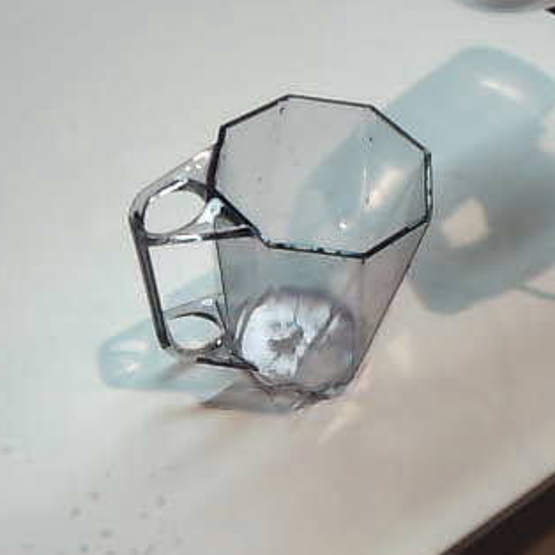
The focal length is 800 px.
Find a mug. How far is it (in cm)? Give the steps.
Position in the image: (311, 186)
Edges: (207, 363), (336, 101)
Size in pixels = √((336 - 207)² + (363 - 101)²) = 292 px
Real size ≈ 11.7 cm
Depth = focal length × real size / size in pixels = 800 × 11.7 / 292 = 32.1 cm
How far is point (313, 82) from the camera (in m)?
0.473
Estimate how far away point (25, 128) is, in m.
0.429
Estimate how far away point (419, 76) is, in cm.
48.6
